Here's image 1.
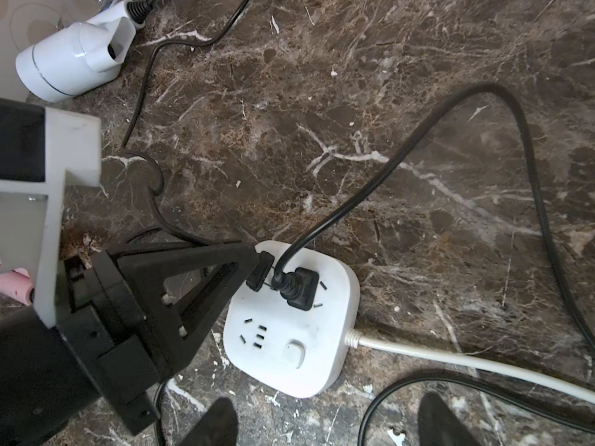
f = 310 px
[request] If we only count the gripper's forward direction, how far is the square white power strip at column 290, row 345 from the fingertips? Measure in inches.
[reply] 4.2
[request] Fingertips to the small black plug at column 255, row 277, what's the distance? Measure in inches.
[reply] 5.4
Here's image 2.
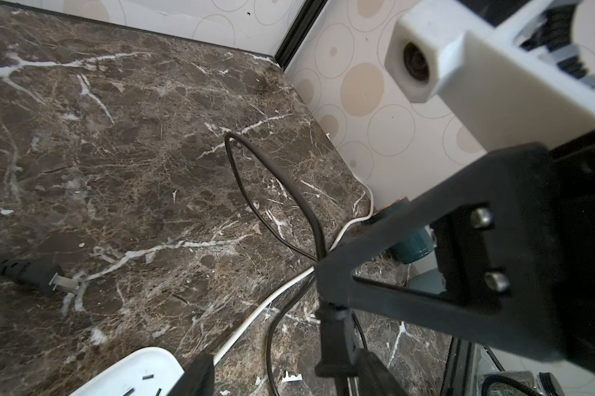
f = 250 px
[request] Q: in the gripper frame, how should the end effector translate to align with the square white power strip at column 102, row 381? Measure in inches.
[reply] 4.9 left, 3.1 down
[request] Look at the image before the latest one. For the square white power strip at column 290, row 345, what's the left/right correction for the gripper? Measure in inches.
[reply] 1.0 left
